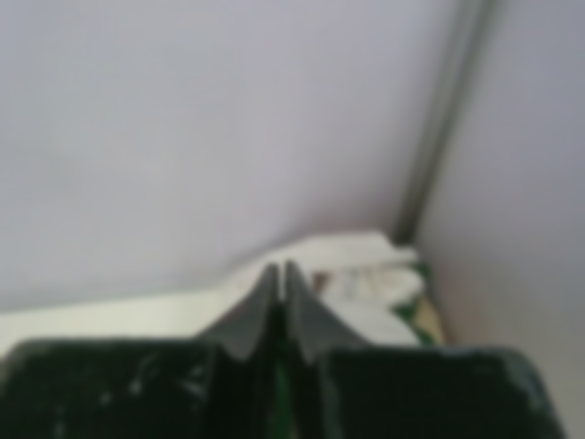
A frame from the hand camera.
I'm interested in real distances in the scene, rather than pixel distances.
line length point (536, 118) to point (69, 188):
534 mm
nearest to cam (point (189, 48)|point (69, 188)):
point (189, 48)
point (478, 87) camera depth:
355 mm
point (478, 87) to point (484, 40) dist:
42 mm
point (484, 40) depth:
337 mm
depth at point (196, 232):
574 mm
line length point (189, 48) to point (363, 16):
176 mm
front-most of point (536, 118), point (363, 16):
point (536, 118)
